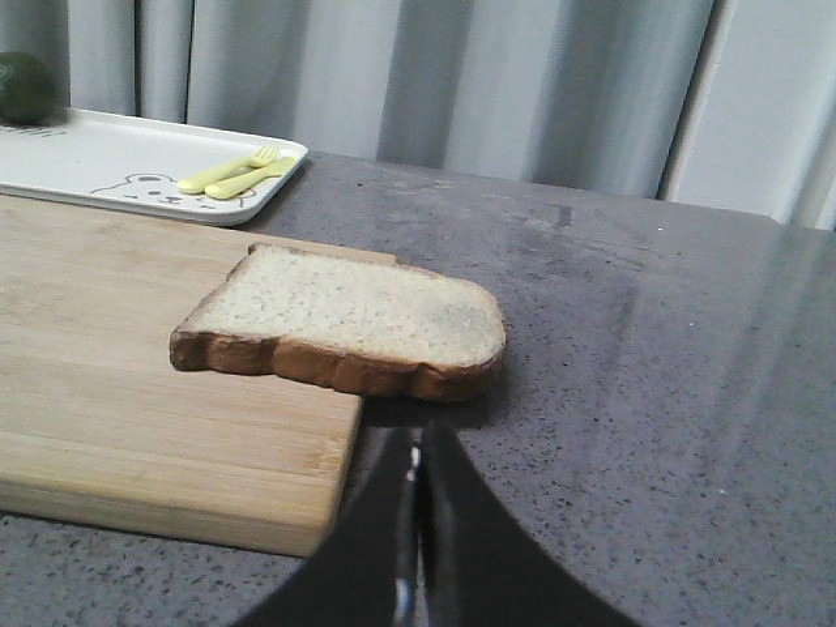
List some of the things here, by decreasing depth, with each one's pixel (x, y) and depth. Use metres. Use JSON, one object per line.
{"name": "dark green round object", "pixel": [28, 88], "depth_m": 0.614}
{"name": "white tray", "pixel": [110, 161], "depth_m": 0.569}
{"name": "yellow-green plastic utensil", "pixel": [227, 188], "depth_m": 0.522}
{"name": "yellow-green plastic utensil", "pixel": [196, 183], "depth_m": 0.520}
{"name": "bread slice", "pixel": [346, 325], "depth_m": 0.285}
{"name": "wooden cutting board", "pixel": [98, 426], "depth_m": 0.226}

